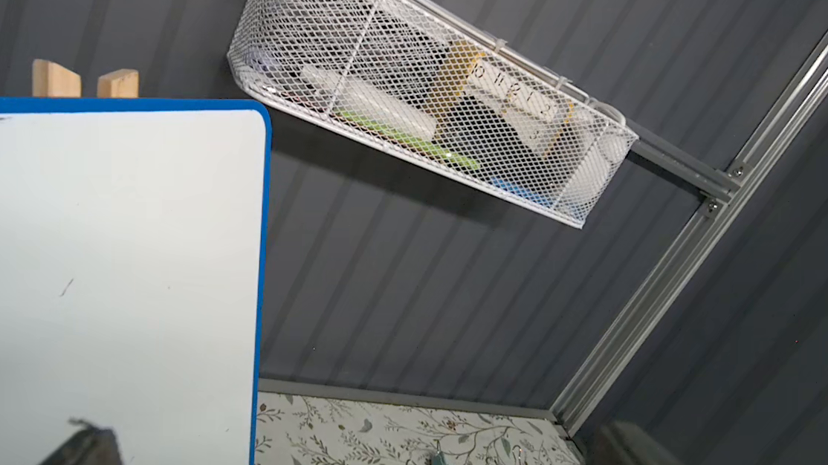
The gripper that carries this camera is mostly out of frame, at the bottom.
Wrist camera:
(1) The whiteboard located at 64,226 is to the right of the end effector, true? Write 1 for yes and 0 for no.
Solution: 0
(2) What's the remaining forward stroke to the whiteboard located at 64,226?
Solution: Roughly 117 millimeters
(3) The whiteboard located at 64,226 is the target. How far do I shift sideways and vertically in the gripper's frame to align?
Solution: Left: 121 millimeters, down: 29 millimeters
